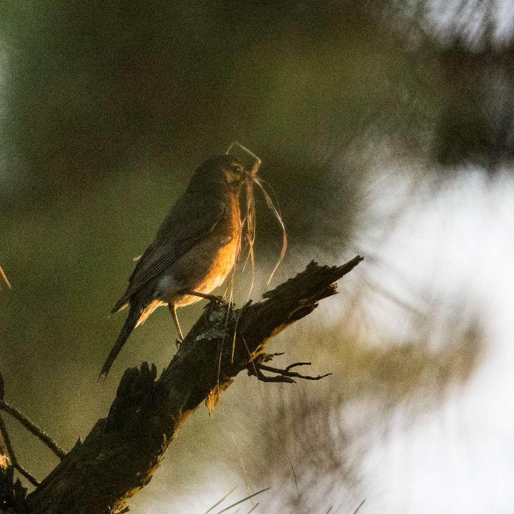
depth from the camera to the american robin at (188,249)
69.1 centimeters

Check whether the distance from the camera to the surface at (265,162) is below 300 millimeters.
Nope

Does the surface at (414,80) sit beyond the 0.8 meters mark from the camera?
Nope

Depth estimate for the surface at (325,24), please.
52.9 centimeters

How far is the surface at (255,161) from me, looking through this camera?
53.8 centimeters

